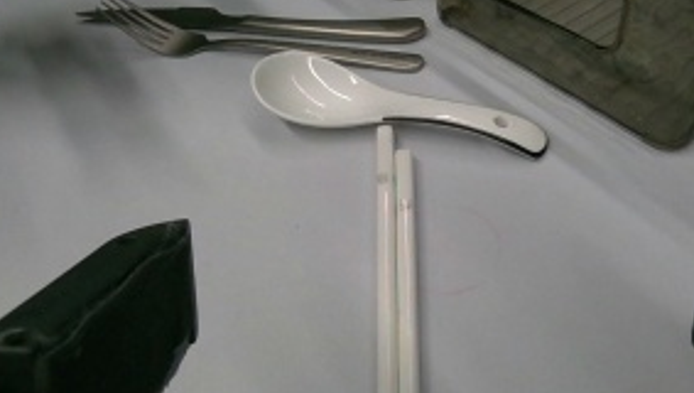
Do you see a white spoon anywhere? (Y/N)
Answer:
Y
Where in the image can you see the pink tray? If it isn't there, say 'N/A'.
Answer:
N/A
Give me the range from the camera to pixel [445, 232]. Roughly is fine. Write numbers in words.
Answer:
Eight inches
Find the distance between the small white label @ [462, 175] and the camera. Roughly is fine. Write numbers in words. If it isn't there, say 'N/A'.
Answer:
N/A
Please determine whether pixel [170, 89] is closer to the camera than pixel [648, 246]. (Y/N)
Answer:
N
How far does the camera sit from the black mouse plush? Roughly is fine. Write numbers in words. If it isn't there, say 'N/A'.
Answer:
N/A
